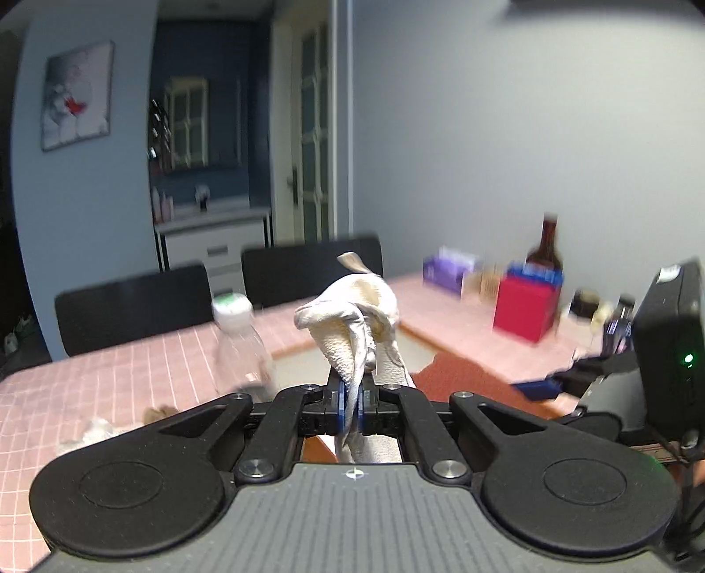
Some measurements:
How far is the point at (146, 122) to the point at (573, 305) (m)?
Around 2.015 m, point to point.
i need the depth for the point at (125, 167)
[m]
I'd estimate 1.361 m.
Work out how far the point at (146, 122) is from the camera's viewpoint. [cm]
About 134.1 cm from the camera.
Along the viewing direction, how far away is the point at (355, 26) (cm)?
The point at (355, 26) sits about 99.3 cm away.
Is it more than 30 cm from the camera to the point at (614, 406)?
no
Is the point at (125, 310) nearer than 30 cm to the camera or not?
no
